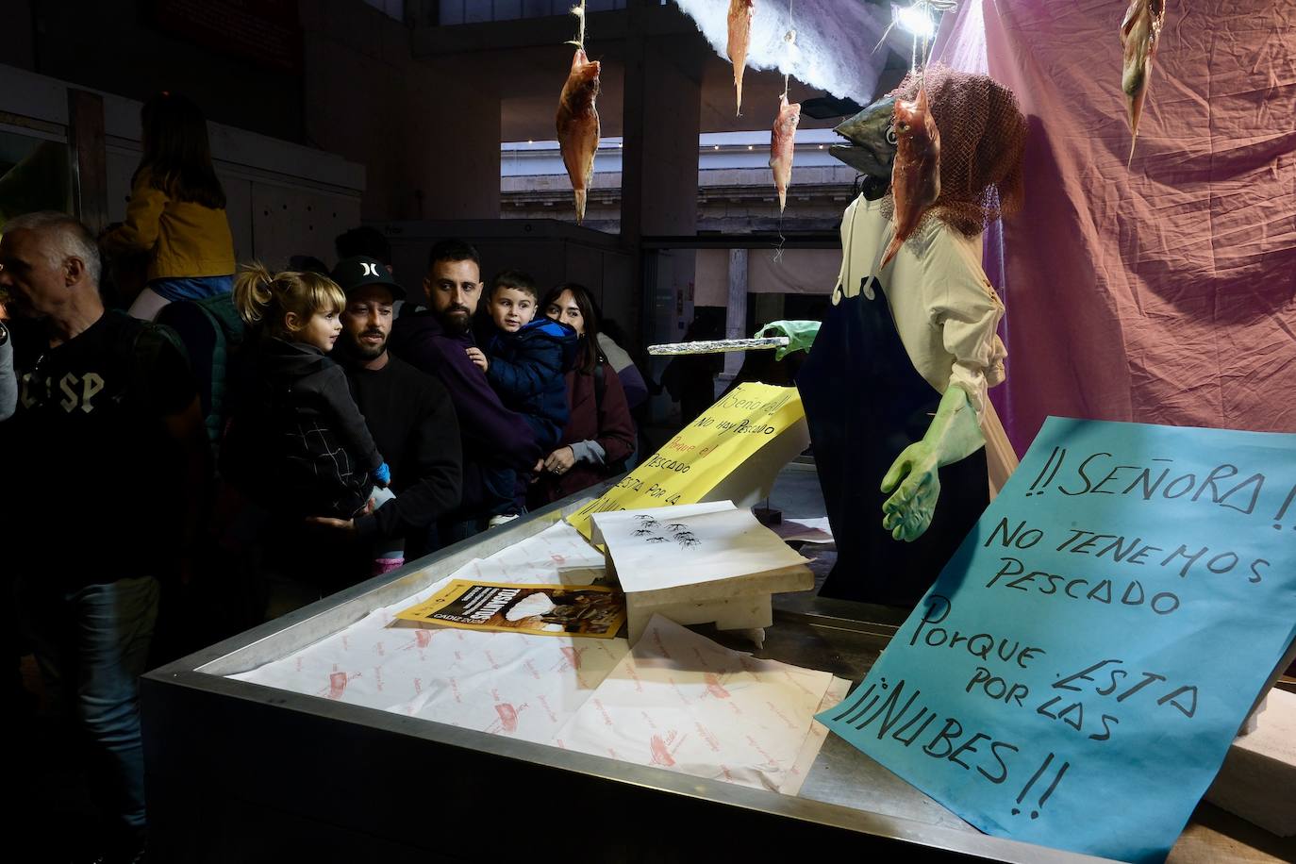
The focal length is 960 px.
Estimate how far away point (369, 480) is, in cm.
299.2
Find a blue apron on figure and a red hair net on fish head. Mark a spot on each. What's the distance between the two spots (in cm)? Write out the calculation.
Blue apron on figure: pixel (865, 450), depth ≈ 212.5 cm
Red hair net on fish head: pixel (973, 146), depth ≈ 195.1 cm
Offset in the image plane ≈ 64.2 cm
Depth offset = 212.5 − 195.1 = 17.4 cm
Distance = √(offset in the image plane² + depth offset²) = √(64.2² + 17.4²) = 66.5 cm
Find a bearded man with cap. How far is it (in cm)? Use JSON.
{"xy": [395, 416], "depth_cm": 321.2}
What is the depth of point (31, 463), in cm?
273.2
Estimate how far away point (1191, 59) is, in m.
1.84
